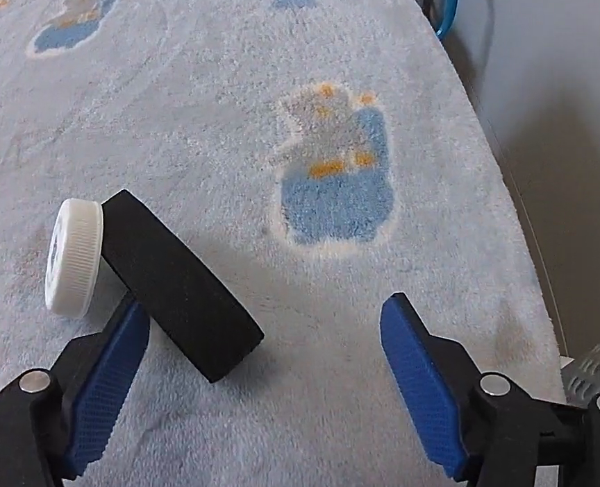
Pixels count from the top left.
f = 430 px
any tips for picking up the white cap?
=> grip it gently by its ridged rim
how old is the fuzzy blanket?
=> can't tell from the photo
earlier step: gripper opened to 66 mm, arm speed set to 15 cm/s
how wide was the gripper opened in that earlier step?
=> it was opened to 66 mm.
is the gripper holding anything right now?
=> no, its jaws are open and nothing is gripped between them.
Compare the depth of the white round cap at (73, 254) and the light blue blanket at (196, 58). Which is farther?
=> the light blue blanket
